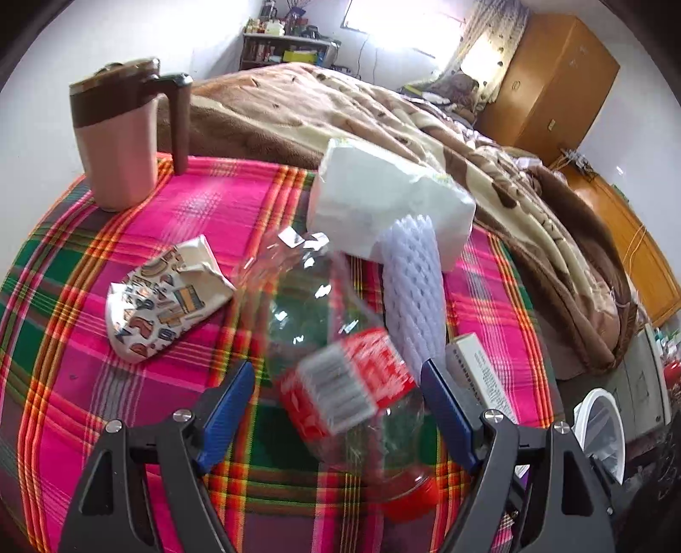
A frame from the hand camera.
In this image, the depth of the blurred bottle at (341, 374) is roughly 10.2 cm.
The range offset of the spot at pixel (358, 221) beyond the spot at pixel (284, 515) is 8.2 cm.
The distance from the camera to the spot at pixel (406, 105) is 80.6 cm.
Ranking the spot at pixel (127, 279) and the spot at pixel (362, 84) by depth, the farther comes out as the spot at pixel (362, 84).
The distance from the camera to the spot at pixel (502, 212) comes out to 50.8 cm.
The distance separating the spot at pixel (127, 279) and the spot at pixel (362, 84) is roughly 134.3 cm.
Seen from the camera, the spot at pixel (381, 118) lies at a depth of 65.5 cm.
